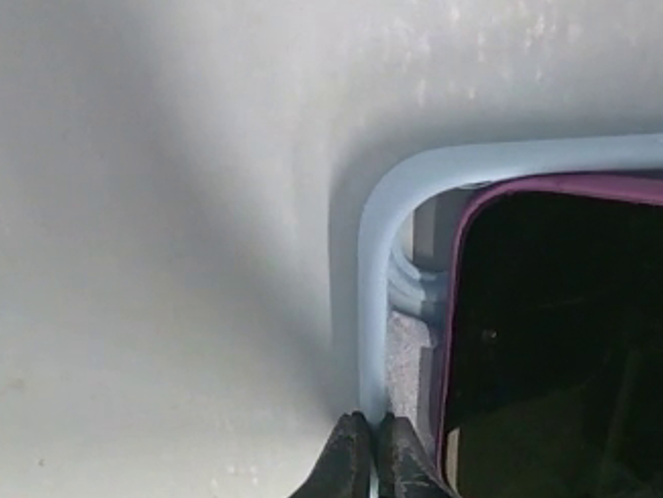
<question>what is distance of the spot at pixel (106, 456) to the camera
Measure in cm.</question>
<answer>About 14.1 centimetres.</answer>
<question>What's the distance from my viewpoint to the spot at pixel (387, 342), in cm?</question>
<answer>Roughly 14.1 centimetres from the viewpoint.</answer>
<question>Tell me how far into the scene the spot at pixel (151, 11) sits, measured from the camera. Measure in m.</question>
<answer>Roughly 0.115 metres from the viewpoint.</answer>
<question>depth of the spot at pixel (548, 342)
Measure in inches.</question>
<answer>Its depth is about 5.4 inches.</answer>
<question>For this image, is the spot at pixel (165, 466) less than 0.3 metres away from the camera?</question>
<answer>yep</answer>
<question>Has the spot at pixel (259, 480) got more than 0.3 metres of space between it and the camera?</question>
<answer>nope</answer>
